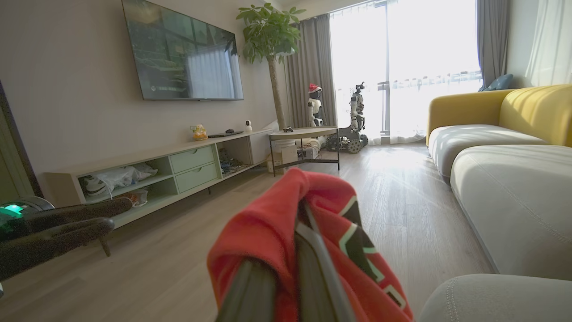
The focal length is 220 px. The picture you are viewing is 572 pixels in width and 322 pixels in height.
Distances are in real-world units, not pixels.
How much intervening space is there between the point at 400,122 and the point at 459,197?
2.42 meters

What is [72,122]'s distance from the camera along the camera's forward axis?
132.3 cm

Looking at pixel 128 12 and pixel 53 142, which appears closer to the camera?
pixel 53 142

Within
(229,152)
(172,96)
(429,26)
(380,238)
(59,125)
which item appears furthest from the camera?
(429,26)

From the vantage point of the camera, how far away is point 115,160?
4.566 feet

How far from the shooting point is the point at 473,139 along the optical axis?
55.28 inches

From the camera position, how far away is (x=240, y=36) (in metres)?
2.70

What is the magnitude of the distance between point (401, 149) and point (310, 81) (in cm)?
172.7

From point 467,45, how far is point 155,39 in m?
3.61

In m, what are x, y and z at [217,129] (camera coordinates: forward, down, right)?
(2.336, -0.317, -0.716)

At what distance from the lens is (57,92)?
1.26 metres

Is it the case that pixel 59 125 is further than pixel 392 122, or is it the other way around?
pixel 392 122

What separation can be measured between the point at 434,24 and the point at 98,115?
3.90 m

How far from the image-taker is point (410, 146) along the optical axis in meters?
3.04

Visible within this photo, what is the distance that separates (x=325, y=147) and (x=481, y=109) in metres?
1.89

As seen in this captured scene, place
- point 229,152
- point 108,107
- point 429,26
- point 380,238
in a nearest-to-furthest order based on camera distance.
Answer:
1. point 380,238
2. point 108,107
3. point 229,152
4. point 429,26

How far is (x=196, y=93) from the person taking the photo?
6.732 feet

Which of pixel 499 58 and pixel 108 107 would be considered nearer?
pixel 108 107

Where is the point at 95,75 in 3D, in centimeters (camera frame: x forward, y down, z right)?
(142.9, -56.1, -125.5)

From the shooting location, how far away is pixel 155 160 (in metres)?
1.58

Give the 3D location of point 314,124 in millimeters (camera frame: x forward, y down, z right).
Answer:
(3286, -518, 431)

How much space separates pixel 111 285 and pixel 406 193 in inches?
69.94

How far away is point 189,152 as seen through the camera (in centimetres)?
166.2
